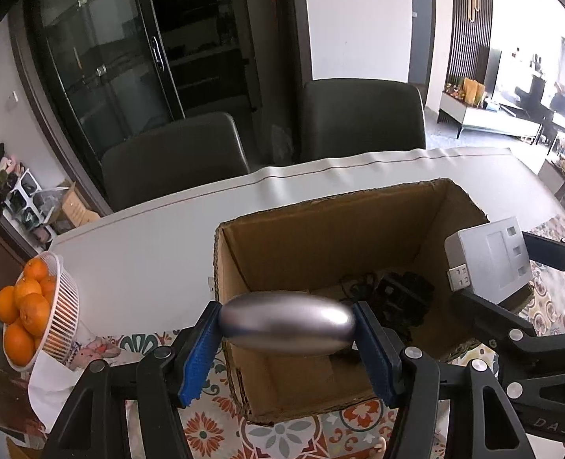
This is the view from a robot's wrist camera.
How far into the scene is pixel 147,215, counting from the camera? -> Estimated at 45.4 centimetres.
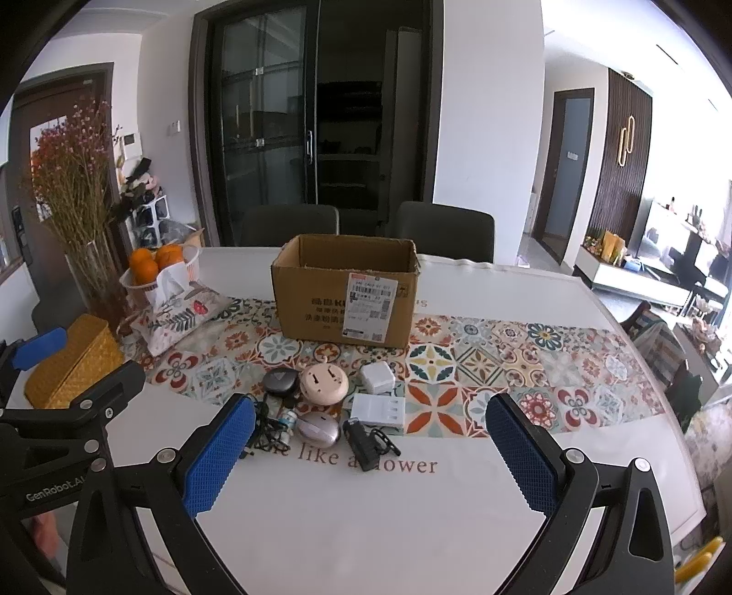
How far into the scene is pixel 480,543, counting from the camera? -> Estimated at 23.7 centimetres.
